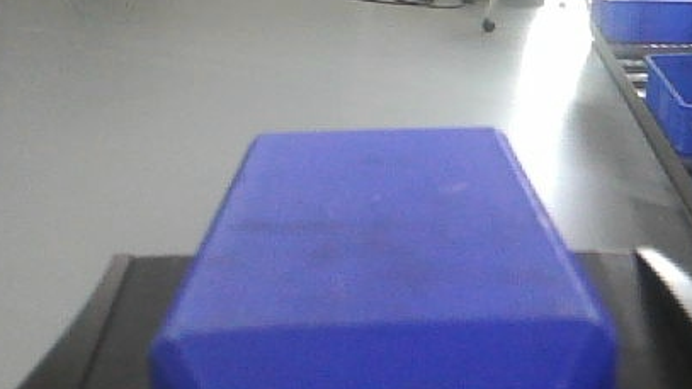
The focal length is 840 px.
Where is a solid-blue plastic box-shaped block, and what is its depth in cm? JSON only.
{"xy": [386, 338], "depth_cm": 7.0}
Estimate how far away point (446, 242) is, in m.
0.08
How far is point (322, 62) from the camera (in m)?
2.88
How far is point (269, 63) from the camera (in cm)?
281.4
